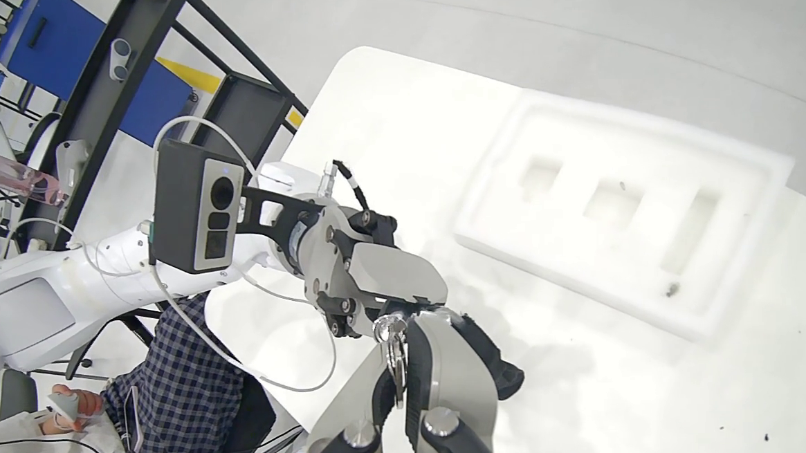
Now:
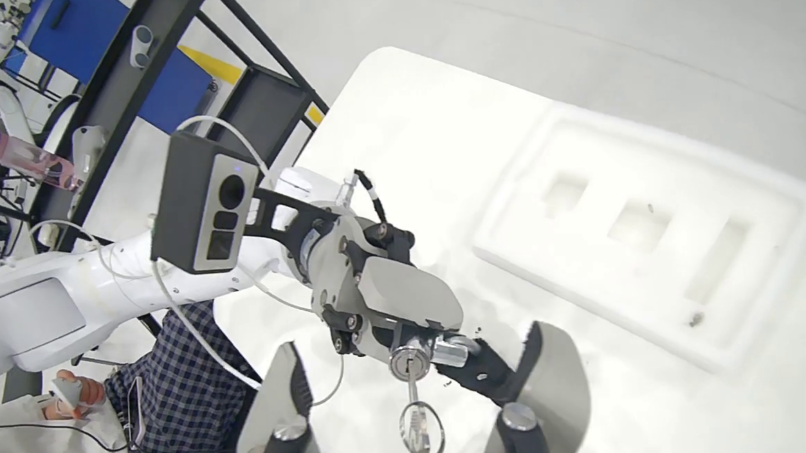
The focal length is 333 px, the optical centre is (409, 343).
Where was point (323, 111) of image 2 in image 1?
[303, 113]
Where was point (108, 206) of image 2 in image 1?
[94, 222]
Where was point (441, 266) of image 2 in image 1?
[426, 253]
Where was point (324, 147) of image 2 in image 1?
[307, 145]
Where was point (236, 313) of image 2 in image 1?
[227, 314]
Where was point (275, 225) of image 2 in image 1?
[262, 221]
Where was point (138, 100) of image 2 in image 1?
[118, 113]
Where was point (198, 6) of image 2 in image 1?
[174, 17]
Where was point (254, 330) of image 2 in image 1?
[246, 331]
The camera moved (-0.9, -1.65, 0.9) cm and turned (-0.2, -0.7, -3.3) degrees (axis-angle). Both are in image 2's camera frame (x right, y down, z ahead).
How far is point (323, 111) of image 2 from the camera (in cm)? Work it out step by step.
Same point in image 1: (303, 113)
Lens distortion: small
Corrected for the turn = (303, 113) rotated by (0.2, 0.7, 3.3) degrees = (321, 106)
Disparity in y = 106 − 111 = -5 px, too small to triangulate
Estimated depth ≈ 90.5 cm
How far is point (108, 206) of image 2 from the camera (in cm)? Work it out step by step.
Same point in image 1: (94, 222)
Lens distortion: too large to triangulate
Estimated depth ≈ 204.3 cm
